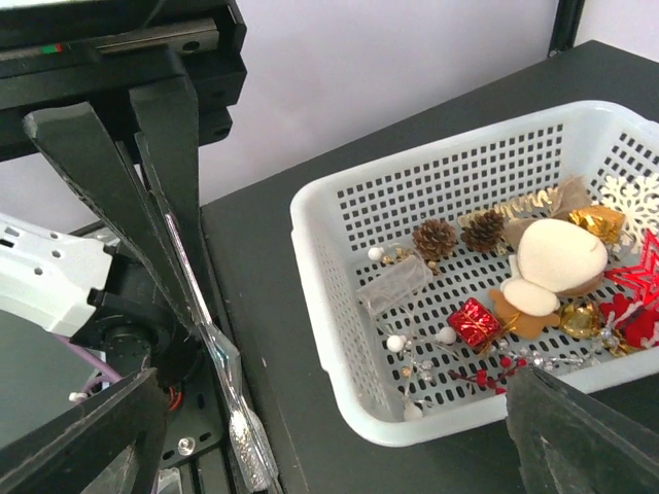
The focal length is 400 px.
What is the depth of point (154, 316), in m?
0.317
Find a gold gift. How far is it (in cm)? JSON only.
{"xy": [600, 220], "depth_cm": 37.9}
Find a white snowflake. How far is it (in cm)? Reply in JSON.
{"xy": [634, 198], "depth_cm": 37.8}
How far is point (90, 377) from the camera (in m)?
0.439
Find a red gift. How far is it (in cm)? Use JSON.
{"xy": [472, 321], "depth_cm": 34.5}
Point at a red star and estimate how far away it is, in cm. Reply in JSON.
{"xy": [642, 277], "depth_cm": 35.8}
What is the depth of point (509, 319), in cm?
36.8
